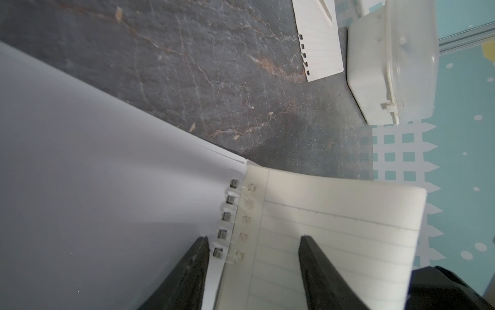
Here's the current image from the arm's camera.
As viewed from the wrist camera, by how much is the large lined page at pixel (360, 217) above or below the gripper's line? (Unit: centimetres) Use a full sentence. According to the wrist camera, the large lined page at pixel (360, 217) sits relative to the claw's center line at 1.8 cm up.
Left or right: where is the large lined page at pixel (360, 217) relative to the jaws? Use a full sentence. Relative to the end effector, the large lined page at pixel (360, 217) falls on the right.
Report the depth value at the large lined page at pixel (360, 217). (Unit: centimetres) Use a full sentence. The large lined page at pixel (360, 217) has a depth from the camera of 9.0 cm.
